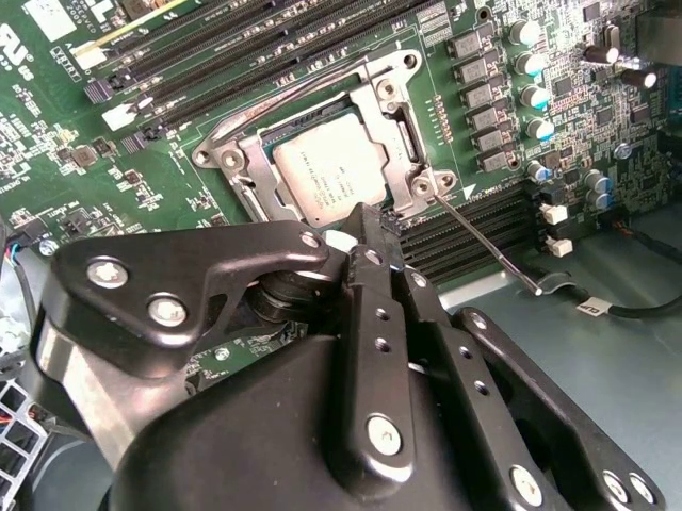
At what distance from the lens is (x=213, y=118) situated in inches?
6.79

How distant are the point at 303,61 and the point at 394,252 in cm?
8.5

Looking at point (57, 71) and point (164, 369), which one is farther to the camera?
point (57, 71)

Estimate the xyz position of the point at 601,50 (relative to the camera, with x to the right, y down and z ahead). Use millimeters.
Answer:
(104, -80, 165)

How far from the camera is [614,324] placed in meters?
0.18

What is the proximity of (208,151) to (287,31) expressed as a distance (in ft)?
0.19

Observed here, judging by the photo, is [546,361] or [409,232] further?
[409,232]

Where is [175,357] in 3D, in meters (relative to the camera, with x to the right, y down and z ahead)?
(-0.027, 0.017, 0.069)

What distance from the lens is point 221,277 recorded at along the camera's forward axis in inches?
3.47

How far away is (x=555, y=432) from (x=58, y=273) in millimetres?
103

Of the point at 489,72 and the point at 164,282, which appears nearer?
the point at 164,282

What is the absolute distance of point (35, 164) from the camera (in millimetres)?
175

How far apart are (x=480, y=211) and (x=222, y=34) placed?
0.449 feet

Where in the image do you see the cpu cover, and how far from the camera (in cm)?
[396, 112], 17.5 cm

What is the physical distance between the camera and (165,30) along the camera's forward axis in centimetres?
15.3

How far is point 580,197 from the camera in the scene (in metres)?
0.21

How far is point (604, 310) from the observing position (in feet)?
0.61

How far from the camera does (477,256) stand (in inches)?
8.65
